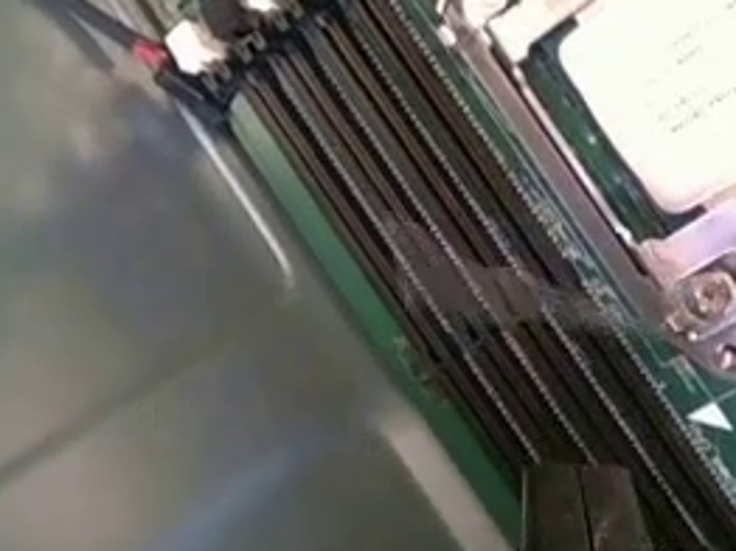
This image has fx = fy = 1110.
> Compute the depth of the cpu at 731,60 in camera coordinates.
7 inches
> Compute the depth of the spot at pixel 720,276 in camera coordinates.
8 inches
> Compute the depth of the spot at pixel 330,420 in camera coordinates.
9 inches
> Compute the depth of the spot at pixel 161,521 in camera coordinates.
7 inches
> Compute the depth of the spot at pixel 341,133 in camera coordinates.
9 inches
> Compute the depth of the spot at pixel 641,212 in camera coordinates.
8 inches
